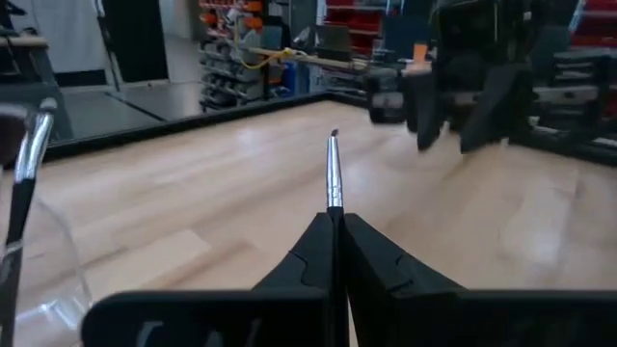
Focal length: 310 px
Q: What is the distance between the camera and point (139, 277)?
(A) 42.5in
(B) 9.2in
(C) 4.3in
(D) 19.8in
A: (B) 9.2in
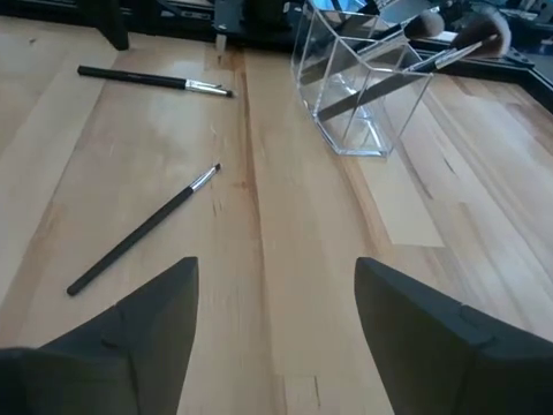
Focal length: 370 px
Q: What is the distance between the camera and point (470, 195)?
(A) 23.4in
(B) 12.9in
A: (B) 12.9in
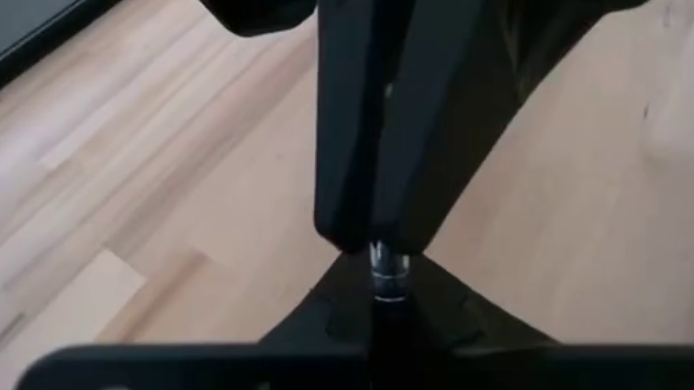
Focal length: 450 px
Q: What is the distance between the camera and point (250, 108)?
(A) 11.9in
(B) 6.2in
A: (A) 11.9in
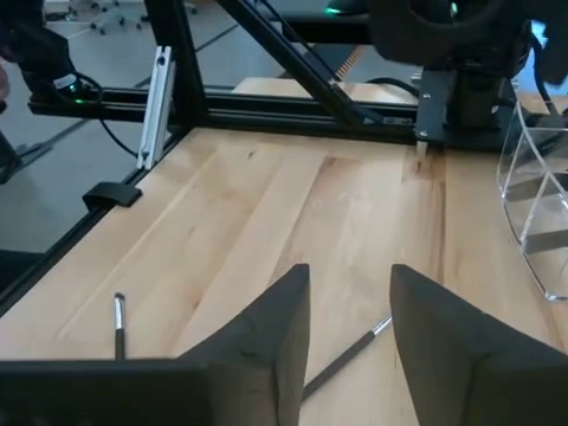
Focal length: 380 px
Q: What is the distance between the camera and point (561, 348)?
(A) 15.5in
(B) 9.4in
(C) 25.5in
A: (B) 9.4in
